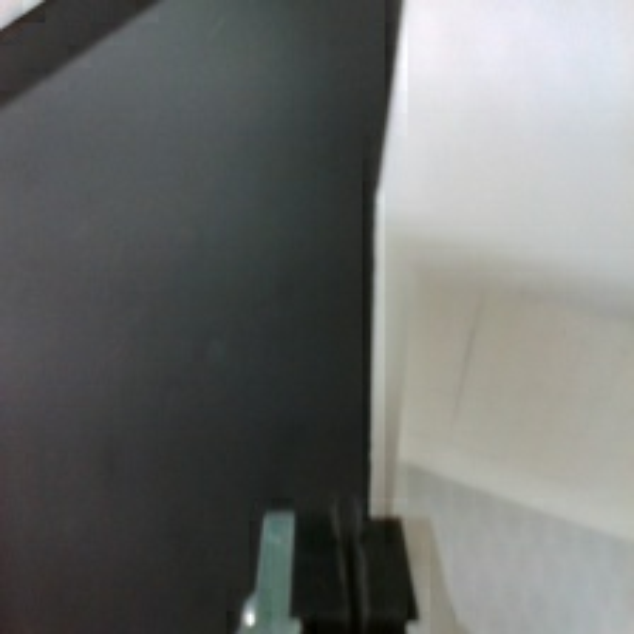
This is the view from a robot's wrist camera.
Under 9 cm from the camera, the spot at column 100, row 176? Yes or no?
No
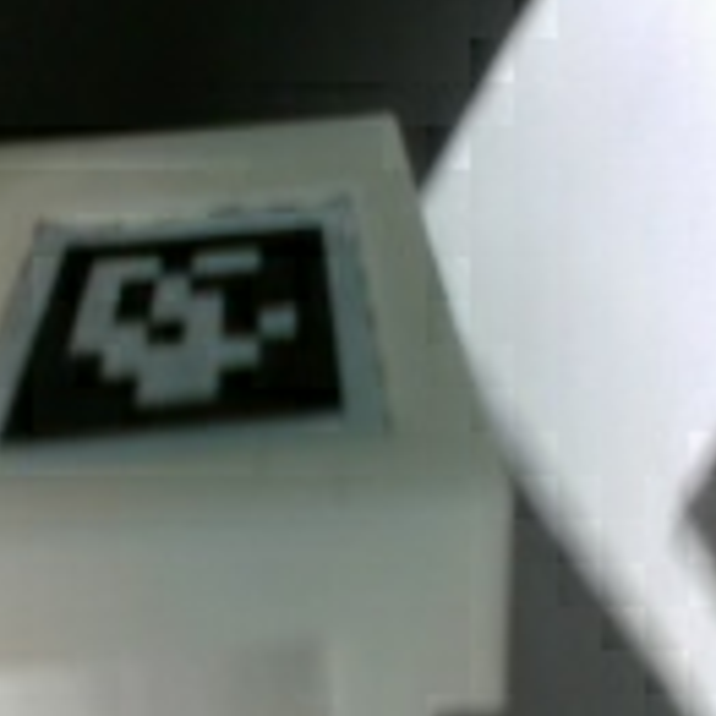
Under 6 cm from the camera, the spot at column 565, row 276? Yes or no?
No
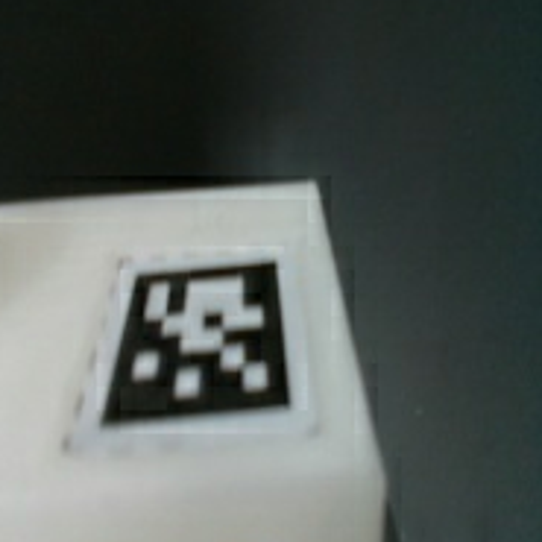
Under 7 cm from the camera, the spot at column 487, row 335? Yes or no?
No
